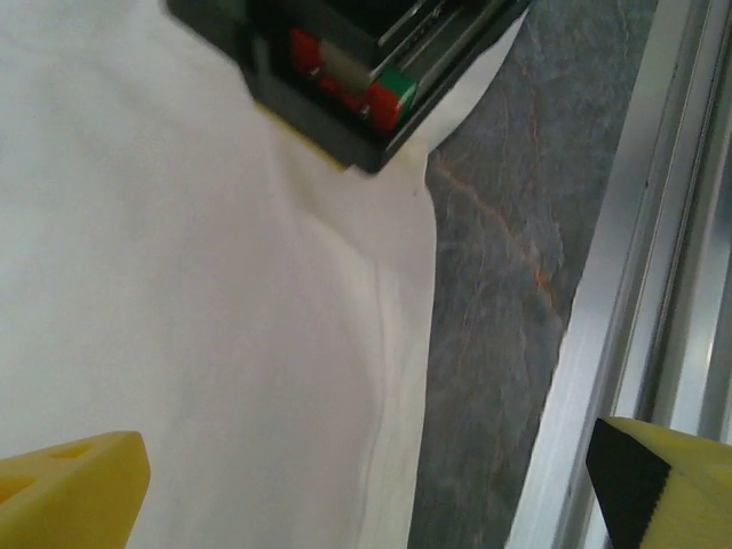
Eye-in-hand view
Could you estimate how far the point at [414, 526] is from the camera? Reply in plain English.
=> The point at [414, 526] sits 15.4 centimeters from the camera.
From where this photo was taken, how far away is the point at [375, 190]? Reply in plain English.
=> From the lens, the point at [375, 190] is about 19.1 centimeters away.
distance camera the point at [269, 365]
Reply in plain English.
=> The point at [269, 365] appears at a camera distance of 17.2 centimeters.
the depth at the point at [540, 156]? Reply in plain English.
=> In this image, the depth of the point at [540, 156] is roughly 19.3 centimeters.
